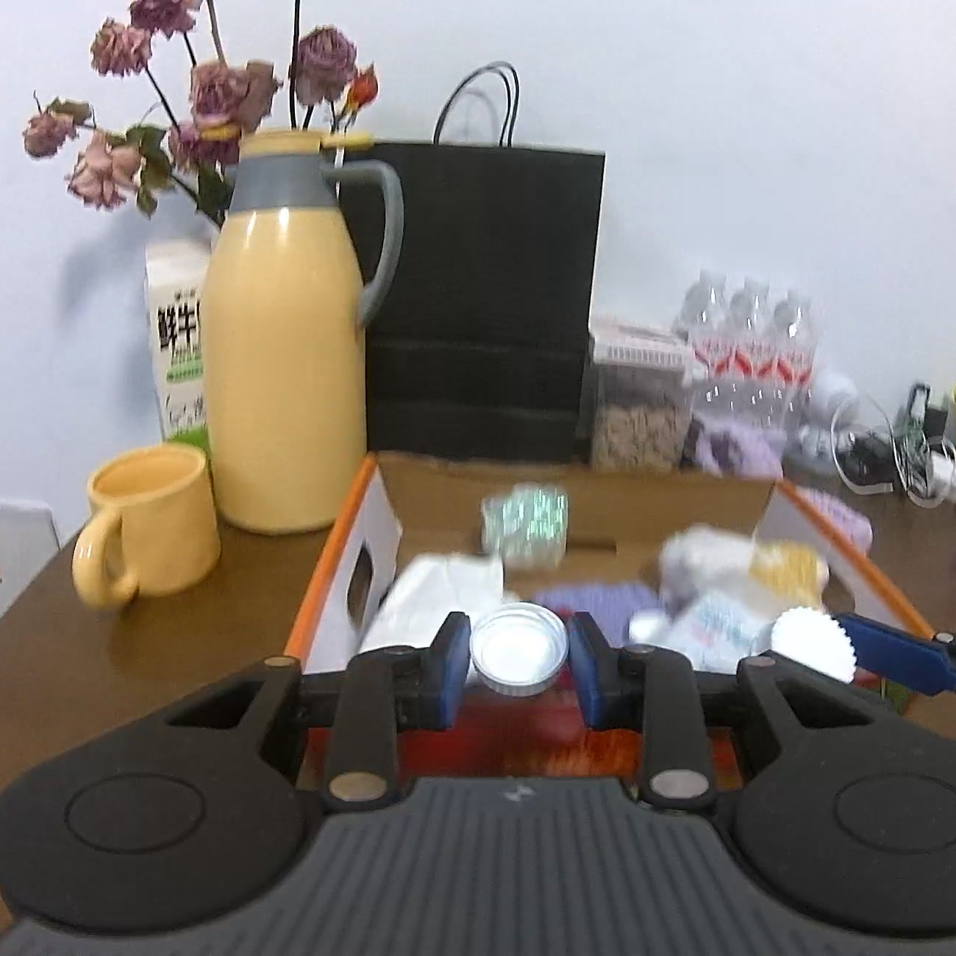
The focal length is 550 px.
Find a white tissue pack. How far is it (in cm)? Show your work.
Pixel: (444, 587)
Edges: (370, 623), (502, 566)
Size in the image = sqrt((502 - 370)^2 + (623 - 566)^2) = 144 px
Physical size ≈ 8.2 cm
Distance from the camera = focal length * physical size / size in the image = 550 * 8.2 / 144 = 31.3 cm
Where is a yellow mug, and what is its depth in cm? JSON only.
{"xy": [154, 530], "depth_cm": 31.0}
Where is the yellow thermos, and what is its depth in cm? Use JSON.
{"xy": [282, 352], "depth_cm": 36.7}
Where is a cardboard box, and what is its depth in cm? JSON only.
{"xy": [333, 559], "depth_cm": 27.3}
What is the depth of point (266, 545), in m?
0.40
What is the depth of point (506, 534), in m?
0.37
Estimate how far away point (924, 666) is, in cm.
14.5
